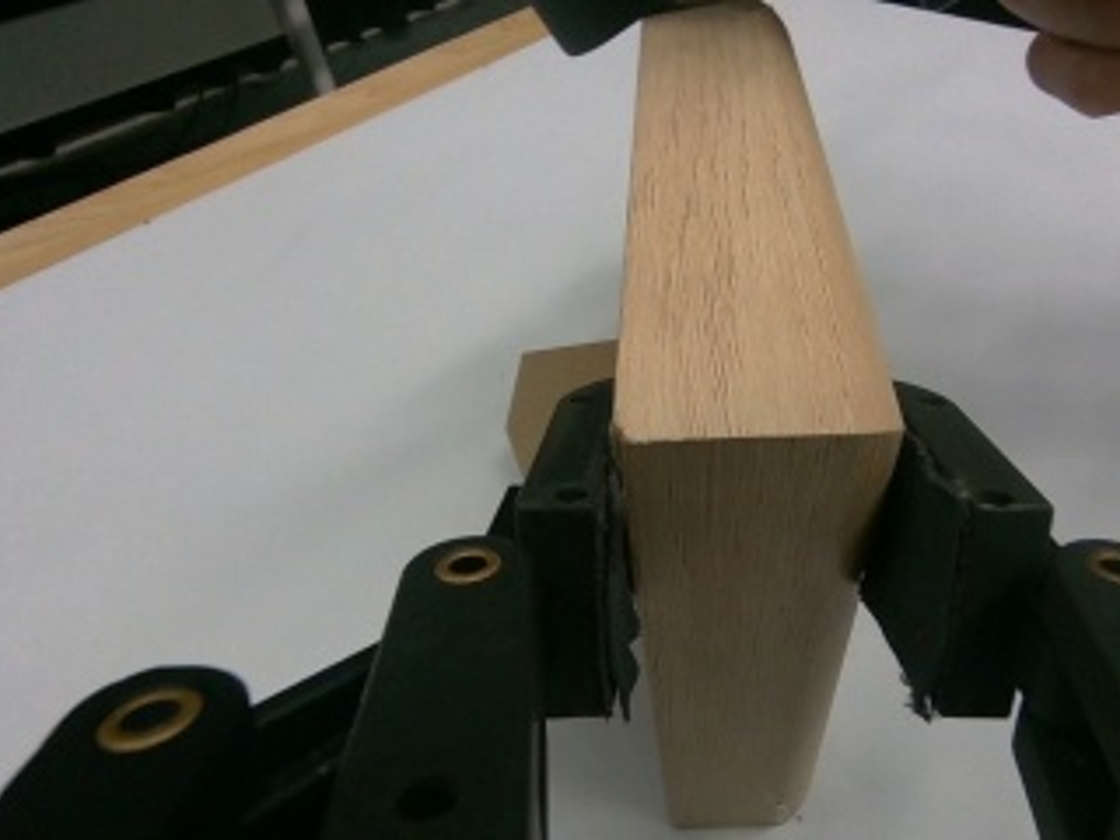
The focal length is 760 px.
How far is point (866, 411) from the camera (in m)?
0.074
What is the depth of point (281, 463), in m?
0.231
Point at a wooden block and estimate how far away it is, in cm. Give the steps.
Position in the image: (754, 414)
Edge pixels: (618, 430), (889, 396)
Apparent size = sqrt((889 - 618)^2 + (430 - 396)^2) = 273 px
Actual size: about 2.7 cm
Depth = focal length * actual size / apparent size = 760 * 2.7 / 273 = 7.5 cm
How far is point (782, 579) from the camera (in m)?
0.087
